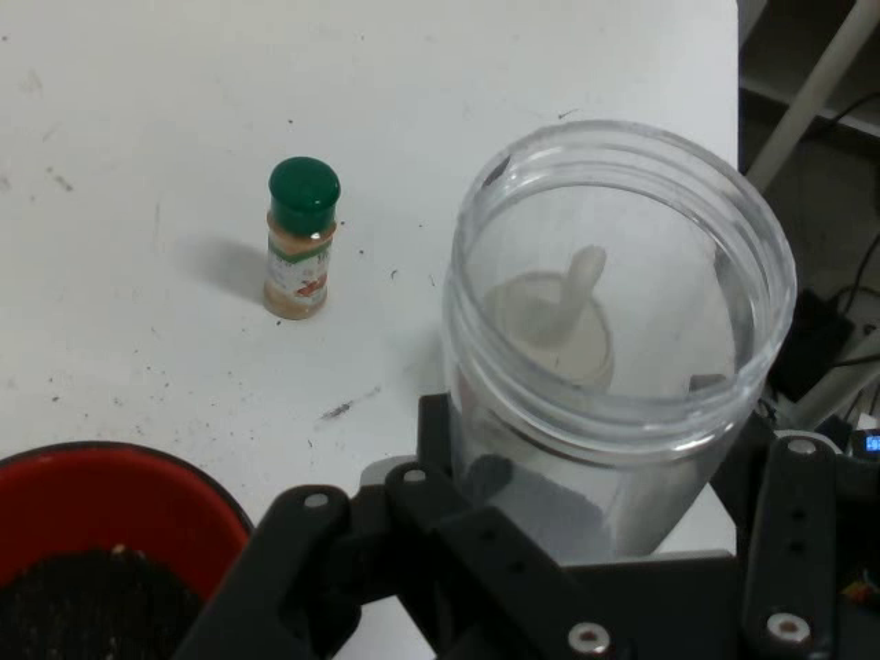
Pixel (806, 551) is 32.1 cm above the table.
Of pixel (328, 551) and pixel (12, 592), pixel (12, 592) is lower.
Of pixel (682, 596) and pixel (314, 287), pixel (314, 287) is lower.
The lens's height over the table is 41.8 cm.
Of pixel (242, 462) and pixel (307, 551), pixel (307, 551) is higher.
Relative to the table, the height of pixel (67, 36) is 0.0 cm.
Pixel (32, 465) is 5.9 cm above the table.
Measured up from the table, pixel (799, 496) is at 31.3 cm.
